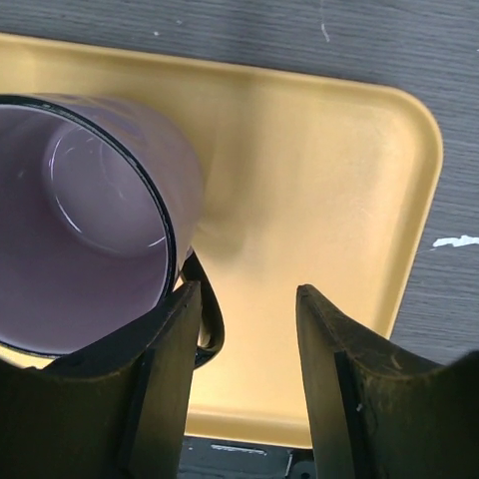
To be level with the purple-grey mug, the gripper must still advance 0.062 meters.
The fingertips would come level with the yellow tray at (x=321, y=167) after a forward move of 0.075 meters.
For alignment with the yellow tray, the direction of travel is right.
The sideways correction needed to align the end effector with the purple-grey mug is 0.089 meters left.
